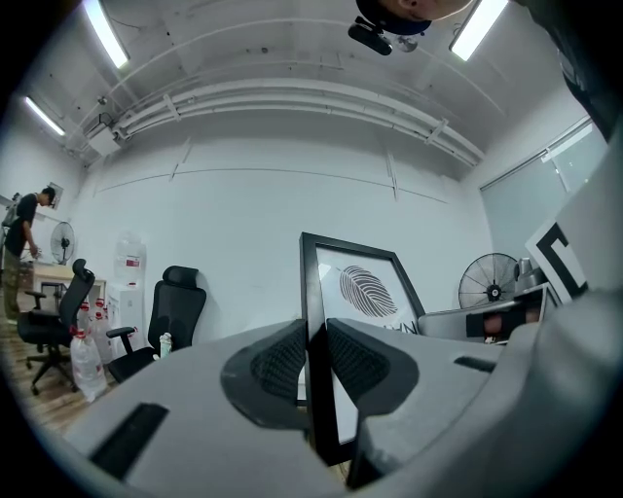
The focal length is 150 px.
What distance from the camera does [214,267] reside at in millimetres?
1107

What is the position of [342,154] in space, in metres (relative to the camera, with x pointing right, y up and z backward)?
(0.336, 1.040, -1.456)

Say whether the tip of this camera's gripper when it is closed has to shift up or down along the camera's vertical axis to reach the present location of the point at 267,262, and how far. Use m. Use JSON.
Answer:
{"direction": "down", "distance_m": 0.067}

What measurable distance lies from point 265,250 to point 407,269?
1.314m

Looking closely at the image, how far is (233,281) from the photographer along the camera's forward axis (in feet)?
3.623

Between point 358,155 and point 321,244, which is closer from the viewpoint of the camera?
point 321,244

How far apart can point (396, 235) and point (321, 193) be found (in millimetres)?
833

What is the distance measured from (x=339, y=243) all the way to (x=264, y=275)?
3.563 ft

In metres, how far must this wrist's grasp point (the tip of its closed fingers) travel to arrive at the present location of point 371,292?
0.066

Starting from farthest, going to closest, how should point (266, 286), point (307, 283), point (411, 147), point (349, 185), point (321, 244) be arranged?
point (411, 147) → point (349, 185) → point (266, 286) → point (321, 244) → point (307, 283)

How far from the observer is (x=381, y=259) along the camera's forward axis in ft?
0.583

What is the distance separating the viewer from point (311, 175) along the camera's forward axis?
135.2 centimetres

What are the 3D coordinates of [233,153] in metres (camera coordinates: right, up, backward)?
(-0.867, 1.040, -1.340)

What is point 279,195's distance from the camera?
1280 millimetres

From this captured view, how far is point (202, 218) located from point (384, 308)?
1.540m

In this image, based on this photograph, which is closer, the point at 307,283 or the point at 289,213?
the point at 307,283

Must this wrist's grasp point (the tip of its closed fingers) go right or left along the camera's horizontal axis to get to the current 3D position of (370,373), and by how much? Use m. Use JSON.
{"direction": "right", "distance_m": 0.022}

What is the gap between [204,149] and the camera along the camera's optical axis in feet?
4.350

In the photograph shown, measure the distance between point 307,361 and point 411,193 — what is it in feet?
6.233

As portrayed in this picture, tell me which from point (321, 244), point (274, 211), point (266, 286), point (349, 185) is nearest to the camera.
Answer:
point (321, 244)

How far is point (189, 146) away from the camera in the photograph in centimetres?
132.0

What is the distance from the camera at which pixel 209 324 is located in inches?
39.75

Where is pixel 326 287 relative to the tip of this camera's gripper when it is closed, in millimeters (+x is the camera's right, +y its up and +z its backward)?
(6, 16, -24)

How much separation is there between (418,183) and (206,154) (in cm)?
254.1

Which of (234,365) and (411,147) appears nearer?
(234,365)

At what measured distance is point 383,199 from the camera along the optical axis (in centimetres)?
137.4

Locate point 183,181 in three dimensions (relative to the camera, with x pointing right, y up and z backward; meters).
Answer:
(-1.405, 0.725, -1.222)
